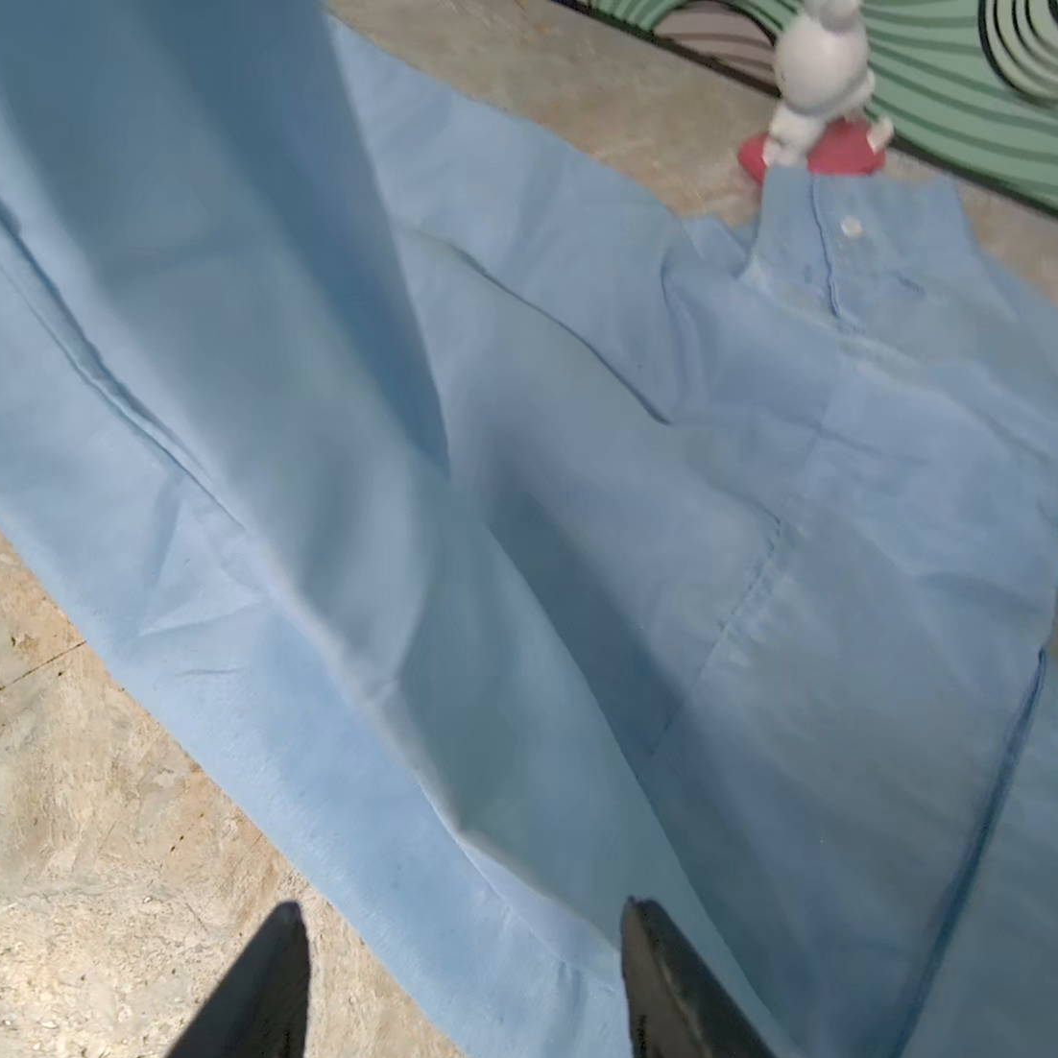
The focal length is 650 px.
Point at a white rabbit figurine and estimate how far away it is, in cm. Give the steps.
Pixel: (823, 50)
Edges: (777, 78), (872, 90)
Size in pixels = sqrt((872 - 777)^2 + (90 - 78)^2) = 96 px
Actual size: about 4.7 cm
Distance = focal length * actual size / size in pixels = 650 * 4.7 / 96 = 31.8 cm
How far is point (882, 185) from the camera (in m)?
0.341
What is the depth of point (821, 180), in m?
0.344
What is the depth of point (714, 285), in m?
0.303
